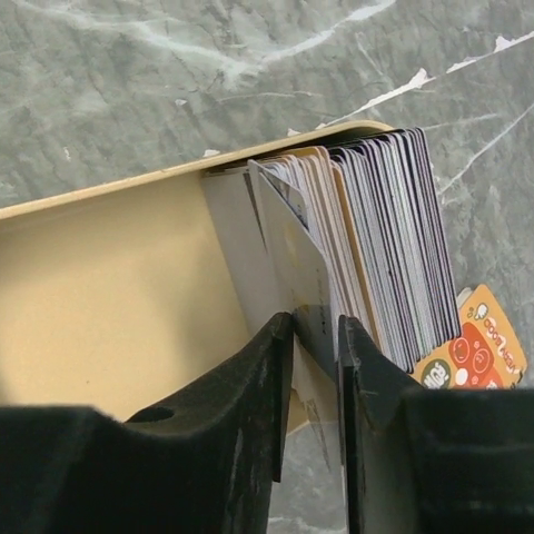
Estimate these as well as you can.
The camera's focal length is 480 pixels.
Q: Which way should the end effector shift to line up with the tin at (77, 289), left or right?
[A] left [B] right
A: A
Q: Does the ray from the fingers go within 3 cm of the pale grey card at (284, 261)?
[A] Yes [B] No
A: A
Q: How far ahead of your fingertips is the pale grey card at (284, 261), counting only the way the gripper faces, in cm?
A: 1.1 cm
